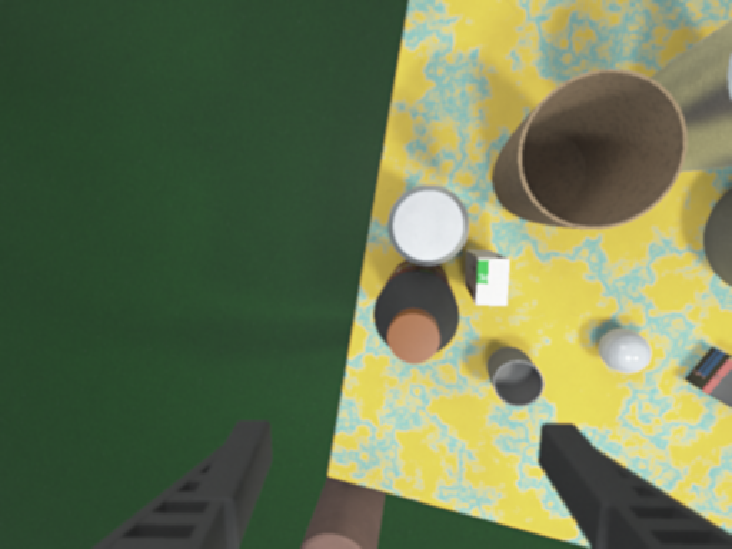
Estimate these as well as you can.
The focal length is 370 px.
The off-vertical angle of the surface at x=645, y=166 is 1°.
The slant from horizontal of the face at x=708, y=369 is 89°.
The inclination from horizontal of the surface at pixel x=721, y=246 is 90°.
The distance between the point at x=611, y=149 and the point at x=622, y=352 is 6.8 in.
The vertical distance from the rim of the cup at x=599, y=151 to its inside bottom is 4.8 in.
